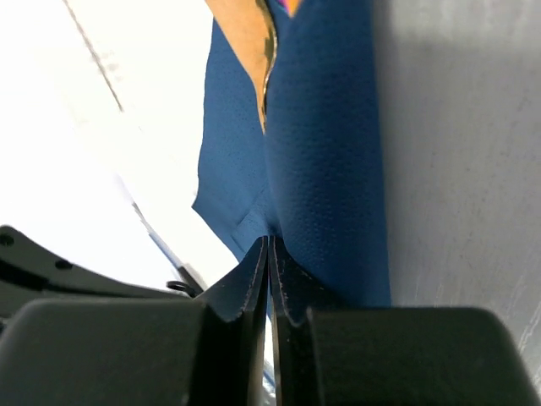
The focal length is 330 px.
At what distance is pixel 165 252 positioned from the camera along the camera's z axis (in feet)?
2.07

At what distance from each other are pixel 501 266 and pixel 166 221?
395 mm

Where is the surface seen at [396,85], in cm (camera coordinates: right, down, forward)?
(2.8, -2.5, 7.1)

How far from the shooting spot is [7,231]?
0.18 m

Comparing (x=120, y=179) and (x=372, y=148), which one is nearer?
(x=372, y=148)

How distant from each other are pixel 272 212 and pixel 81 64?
0.711 ft

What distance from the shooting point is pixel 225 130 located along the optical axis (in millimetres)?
146

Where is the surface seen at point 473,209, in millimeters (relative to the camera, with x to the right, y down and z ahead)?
(45, 2, 71)

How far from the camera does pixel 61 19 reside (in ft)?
0.79

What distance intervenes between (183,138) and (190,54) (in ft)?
0.22

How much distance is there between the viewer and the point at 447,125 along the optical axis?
0.219 ft

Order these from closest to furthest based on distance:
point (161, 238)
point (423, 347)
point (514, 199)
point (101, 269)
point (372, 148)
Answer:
1. point (423, 347)
2. point (514, 199)
3. point (372, 148)
4. point (161, 238)
5. point (101, 269)

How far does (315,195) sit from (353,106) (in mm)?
30

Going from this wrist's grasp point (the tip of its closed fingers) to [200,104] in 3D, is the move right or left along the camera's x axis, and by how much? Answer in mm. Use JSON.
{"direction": "left", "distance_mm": 32}

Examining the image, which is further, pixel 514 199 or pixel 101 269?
pixel 101 269

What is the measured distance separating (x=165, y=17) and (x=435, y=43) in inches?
4.70

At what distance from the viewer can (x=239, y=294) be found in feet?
0.27

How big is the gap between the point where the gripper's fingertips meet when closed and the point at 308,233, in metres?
0.04

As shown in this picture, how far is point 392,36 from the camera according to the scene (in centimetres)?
6.6

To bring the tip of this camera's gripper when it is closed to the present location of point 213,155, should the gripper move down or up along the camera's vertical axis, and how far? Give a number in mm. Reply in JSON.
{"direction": "up", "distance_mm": 42}

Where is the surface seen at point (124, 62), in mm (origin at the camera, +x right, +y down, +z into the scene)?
(-93, -89, 209)

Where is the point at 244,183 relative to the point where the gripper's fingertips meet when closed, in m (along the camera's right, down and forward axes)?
(-0.011, -0.026, 0.009)

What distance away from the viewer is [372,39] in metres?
0.07

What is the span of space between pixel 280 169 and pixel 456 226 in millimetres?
53

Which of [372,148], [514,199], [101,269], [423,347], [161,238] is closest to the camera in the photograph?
[423,347]

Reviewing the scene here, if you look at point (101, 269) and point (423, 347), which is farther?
point (101, 269)

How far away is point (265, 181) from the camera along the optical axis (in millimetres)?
141
